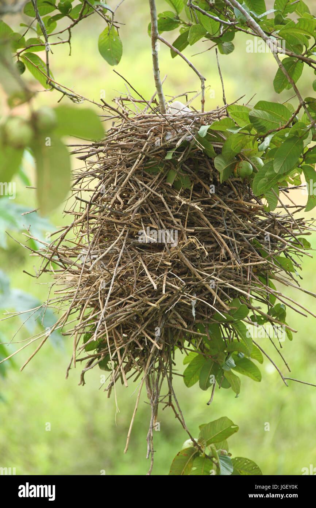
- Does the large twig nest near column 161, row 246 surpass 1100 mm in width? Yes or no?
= no
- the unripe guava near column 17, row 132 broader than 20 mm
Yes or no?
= yes
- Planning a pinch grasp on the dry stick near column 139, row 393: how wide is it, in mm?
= 5
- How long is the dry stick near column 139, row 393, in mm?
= 260
